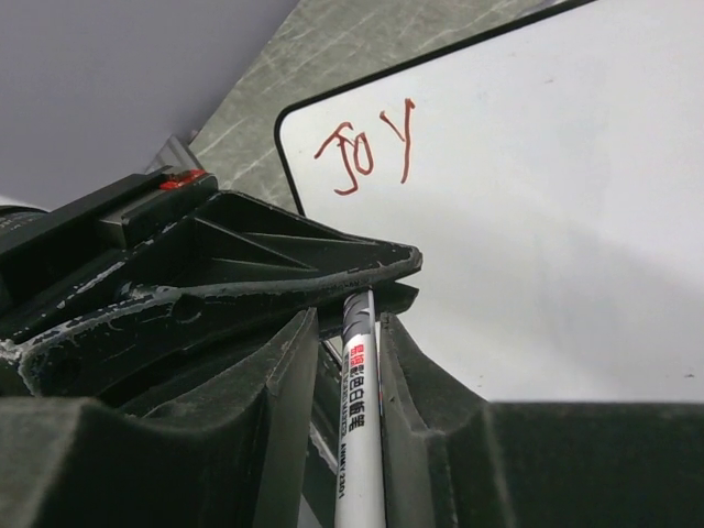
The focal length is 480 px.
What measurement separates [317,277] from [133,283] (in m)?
0.055

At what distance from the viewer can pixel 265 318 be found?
0.149 metres

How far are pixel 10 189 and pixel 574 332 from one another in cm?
73.3

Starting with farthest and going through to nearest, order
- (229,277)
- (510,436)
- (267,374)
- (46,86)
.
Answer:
(46,86), (229,277), (267,374), (510,436)

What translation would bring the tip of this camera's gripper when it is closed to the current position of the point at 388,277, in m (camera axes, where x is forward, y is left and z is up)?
(0.014, -0.014, 0.013)

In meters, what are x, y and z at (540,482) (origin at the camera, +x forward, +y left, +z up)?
(0.030, -0.012, -0.014)

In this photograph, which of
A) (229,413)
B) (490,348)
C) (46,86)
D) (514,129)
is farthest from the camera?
(46,86)

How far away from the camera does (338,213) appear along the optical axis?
395 mm

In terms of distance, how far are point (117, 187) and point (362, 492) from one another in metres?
0.125

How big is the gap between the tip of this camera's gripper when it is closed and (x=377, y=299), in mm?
19

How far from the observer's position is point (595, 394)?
0.356m

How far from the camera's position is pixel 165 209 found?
0.158m

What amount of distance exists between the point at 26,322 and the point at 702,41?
333mm

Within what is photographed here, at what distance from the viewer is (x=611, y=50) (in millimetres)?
275

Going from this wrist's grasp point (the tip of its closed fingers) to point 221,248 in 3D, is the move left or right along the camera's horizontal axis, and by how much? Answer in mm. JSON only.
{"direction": "left", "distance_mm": 44}

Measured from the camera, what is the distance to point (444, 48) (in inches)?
12.45

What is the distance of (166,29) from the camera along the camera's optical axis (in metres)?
0.646

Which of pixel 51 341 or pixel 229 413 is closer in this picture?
pixel 229 413

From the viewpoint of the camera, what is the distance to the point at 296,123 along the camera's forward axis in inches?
15.15

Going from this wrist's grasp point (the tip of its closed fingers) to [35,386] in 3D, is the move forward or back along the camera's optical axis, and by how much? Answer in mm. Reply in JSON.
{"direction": "back", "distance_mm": 41}

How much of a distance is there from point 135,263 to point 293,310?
48 millimetres

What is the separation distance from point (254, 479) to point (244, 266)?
0.108 m

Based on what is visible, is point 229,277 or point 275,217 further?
point 275,217

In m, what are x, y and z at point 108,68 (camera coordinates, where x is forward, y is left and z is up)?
(0.638, 0.324, 0.260)

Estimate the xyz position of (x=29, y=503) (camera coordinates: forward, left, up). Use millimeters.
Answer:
(30, 20, -15)

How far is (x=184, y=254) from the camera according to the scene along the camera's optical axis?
16.4 cm

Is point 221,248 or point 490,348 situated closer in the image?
point 221,248
